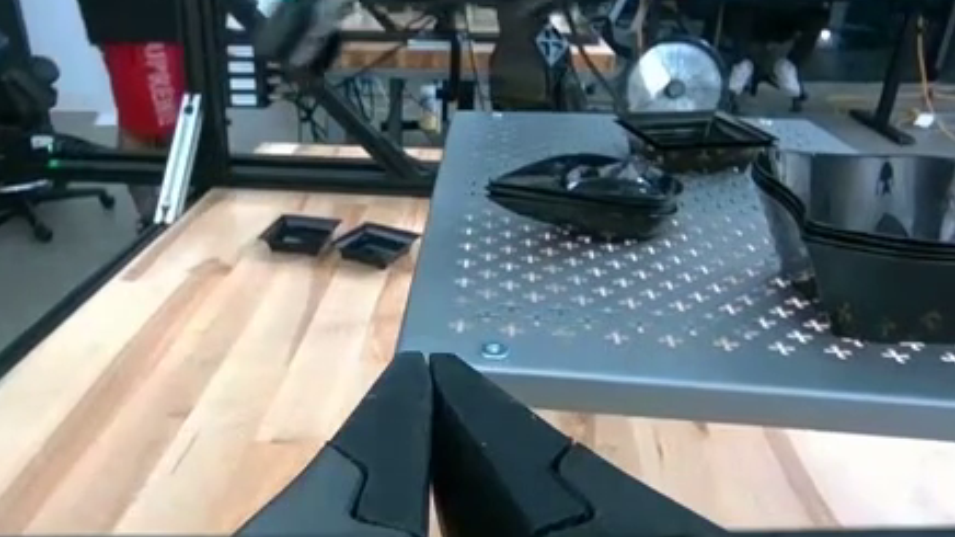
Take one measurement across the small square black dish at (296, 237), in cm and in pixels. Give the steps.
Real span: about 5.9 cm
Edges: (266, 231), (329, 237)
Apparent span = sqrt((329 - 266)^2 + (237 - 231)^2) = 63 px
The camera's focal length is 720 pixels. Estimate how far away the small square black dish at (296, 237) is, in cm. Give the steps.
Depth = focal length * real span / apparent span = 720 * 5.9 / 63 = 67.4 cm
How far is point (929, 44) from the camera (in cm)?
363.7
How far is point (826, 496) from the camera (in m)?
0.359
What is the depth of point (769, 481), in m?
0.369
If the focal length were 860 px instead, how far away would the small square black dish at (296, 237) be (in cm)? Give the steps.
Depth = focal length * real span / apparent span = 860 * 5.9 / 63 = 80.5 cm
